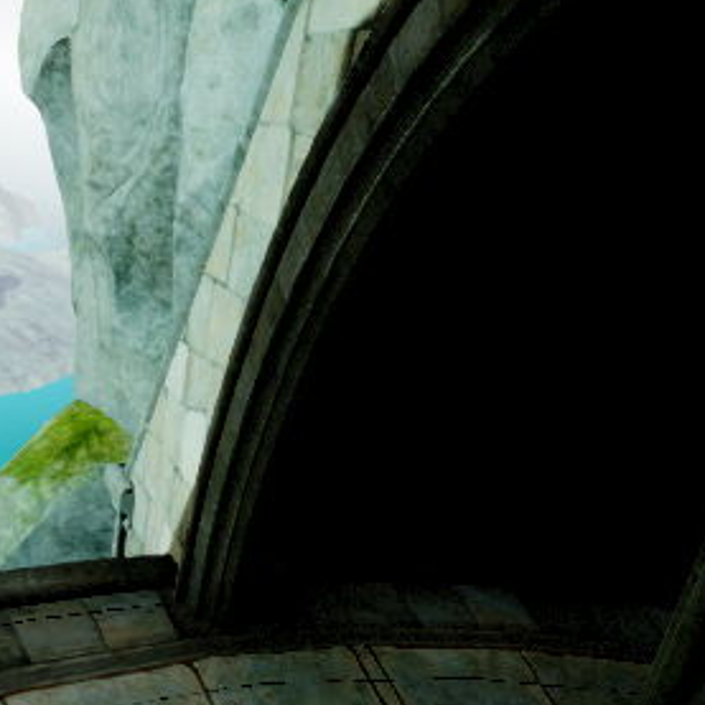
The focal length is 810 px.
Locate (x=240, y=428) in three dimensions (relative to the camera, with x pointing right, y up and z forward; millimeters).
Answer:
(-577, -391, 4031)

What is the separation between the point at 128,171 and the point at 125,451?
2345 mm

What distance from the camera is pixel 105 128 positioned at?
5918mm

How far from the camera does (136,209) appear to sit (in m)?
5.93

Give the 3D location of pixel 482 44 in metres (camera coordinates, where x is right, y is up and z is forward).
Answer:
(0.38, 0.95, 2.77)

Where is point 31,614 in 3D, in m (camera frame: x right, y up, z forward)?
(-1.80, -1.47, 4.22)

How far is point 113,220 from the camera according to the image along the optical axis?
6.13 metres

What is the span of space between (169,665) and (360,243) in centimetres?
242

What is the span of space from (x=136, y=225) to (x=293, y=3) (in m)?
2.70

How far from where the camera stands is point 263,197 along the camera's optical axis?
13.1ft

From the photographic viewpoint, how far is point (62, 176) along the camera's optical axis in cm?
764

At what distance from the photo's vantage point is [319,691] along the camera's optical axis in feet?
13.7

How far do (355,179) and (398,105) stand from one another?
347 mm

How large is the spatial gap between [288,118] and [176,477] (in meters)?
2.30

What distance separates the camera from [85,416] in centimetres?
711

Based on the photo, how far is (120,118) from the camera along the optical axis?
5785 mm

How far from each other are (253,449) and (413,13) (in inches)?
83.0

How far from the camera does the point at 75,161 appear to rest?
24.7 feet
